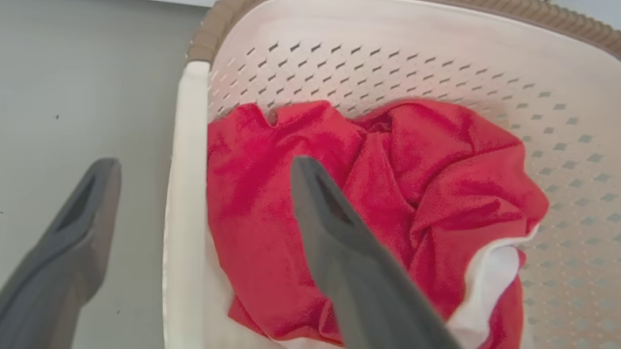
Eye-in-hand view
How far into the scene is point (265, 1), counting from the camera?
approx. 16.7 cm

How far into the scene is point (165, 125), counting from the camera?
approx. 26.8 cm

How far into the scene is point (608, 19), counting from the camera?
approx. 37.2 cm

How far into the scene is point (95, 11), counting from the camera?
approx. 25.7 cm

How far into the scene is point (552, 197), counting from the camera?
approx. 32.3 cm

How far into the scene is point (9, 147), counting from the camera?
approx. 22.3 cm

